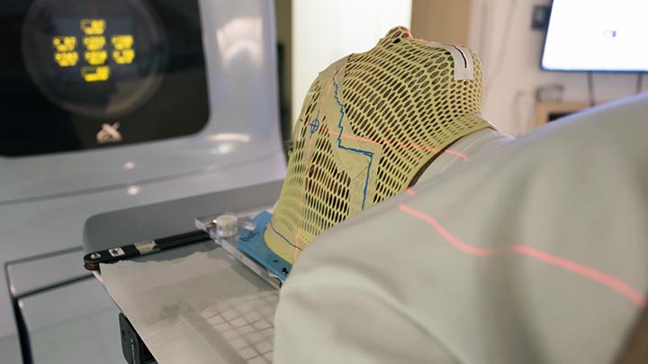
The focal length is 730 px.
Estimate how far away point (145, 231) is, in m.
1.00
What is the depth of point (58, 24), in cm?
107.8
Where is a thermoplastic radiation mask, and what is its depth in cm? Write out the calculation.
Position in the image: (373, 133)
Edges: (263, 237), (463, 47)
Span in pixels = √((463 - 263)² + (237 - 47)²) = 276 px
Actual span ≈ 29.0 cm
Distance from the camera = focal length × actual span / span in pixels = 730 × 29.0 / 276 = 76.7 cm
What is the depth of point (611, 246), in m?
0.45
